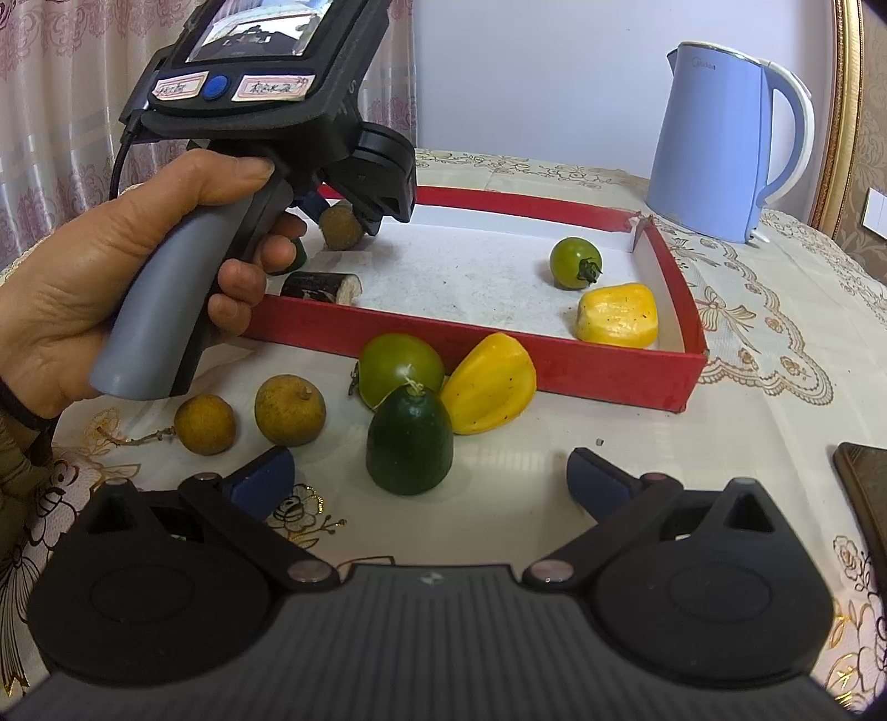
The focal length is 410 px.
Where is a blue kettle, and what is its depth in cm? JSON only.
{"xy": [709, 186], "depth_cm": 35.6}
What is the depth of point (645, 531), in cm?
6.5
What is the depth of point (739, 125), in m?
0.302
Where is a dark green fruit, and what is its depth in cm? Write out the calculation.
Position in the image: (411, 431)
Opposite edges: (367, 438), (453, 438)
Apparent size = 453 - 367 = 86 px
Real size ~ 2.8 cm
Distance = focal length * real size / apparent size = 410 * 2.8 / 86 = 13.3 cm
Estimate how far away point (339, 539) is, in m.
0.125
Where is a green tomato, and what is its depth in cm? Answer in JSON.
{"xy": [574, 261], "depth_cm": 24.0}
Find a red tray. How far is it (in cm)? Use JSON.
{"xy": [651, 379], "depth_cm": 16.2}
